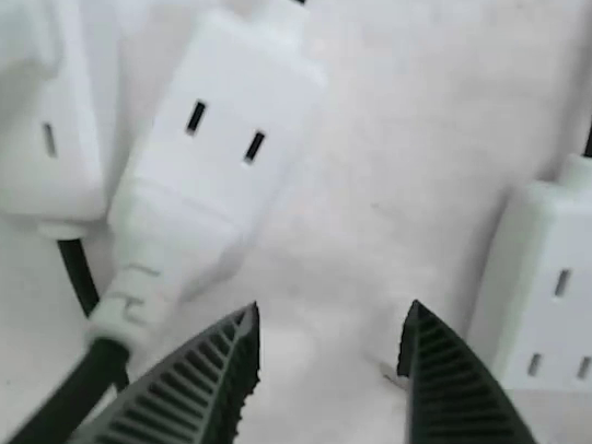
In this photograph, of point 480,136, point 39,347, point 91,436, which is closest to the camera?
point 91,436

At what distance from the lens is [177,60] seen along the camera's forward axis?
0.11 metres

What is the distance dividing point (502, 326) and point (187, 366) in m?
0.08

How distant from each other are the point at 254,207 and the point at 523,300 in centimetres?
7.2

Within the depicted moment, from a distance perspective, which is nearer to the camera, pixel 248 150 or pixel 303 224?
pixel 248 150

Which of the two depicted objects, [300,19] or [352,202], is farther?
[352,202]

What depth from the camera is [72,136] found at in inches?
4.01

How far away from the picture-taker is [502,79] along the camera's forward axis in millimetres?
119

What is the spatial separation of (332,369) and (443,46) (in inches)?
3.79

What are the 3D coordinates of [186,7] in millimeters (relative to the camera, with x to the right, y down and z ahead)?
(-24, -48, 112)

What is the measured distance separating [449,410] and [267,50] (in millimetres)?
77

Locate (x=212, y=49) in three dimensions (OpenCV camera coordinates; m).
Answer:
(-0.016, -0.034, 0.098)

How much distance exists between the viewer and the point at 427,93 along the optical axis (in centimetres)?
12.0

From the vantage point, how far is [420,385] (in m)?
0.10

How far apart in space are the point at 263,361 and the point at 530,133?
98 mm

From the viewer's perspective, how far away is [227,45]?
3.85 inches

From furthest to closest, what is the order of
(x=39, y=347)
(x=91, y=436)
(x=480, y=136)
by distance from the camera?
(x=39, y=347)
(x=480, y=136)
(x=91, y=436)

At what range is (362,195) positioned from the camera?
13.0 centimetres

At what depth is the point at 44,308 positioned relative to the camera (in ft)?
0.47

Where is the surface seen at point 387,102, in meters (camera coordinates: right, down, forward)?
(0.022, -0.029, 0.121)

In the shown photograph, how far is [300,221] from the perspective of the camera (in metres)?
0.13

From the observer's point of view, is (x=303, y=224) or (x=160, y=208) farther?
(x=303, y=224)

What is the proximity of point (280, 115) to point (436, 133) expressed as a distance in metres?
0.04
